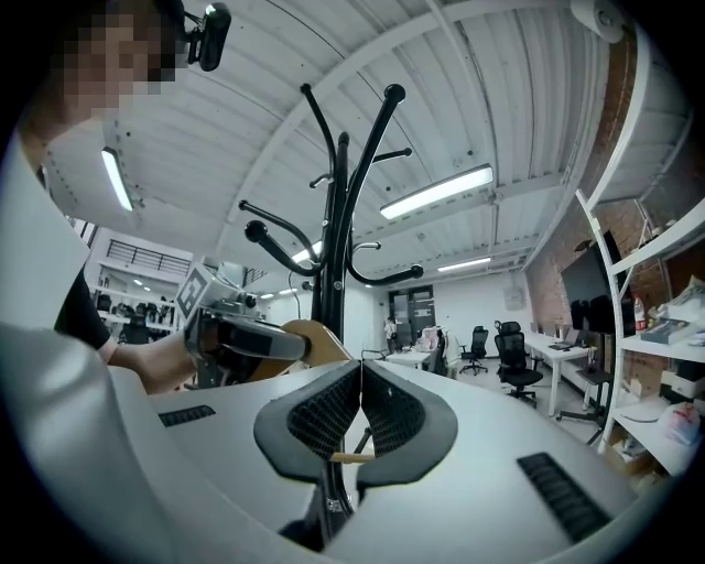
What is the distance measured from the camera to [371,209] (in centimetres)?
232.1

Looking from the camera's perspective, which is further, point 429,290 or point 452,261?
point 429,290

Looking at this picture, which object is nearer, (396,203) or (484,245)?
(396,203)

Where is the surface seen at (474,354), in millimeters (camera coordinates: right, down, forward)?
(2749, 1740, 3343)

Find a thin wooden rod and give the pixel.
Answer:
[350,456]

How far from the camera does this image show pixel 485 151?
1.21 meters

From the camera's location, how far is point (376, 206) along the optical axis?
2255mm

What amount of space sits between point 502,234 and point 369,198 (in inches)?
113.88

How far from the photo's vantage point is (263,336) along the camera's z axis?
14.5 cm

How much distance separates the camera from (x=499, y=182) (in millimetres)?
1577

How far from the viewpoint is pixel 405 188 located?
6.227 feet

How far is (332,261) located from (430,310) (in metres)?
4.88

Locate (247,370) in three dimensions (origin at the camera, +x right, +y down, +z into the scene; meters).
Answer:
(-0.134, 0.106, 0.163)

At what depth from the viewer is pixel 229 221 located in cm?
202.1

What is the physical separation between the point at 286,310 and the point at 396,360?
14.172ft

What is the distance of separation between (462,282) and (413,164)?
4.15 meters

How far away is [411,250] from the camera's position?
12.111 feet

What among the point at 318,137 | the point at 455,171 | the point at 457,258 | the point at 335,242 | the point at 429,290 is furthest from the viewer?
the point at 429,290
